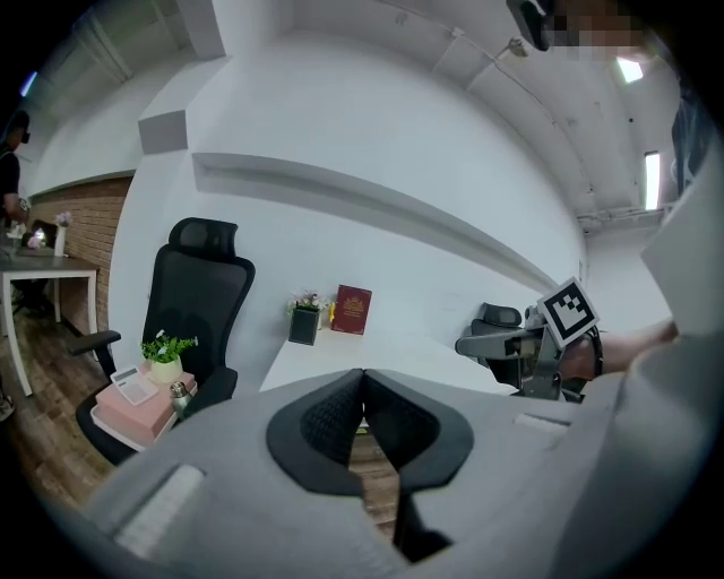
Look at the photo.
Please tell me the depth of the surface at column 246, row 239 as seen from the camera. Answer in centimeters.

73.5 cm

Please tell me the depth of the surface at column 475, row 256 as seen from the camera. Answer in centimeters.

109.0 cm

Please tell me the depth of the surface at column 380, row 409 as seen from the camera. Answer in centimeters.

8.6 cm

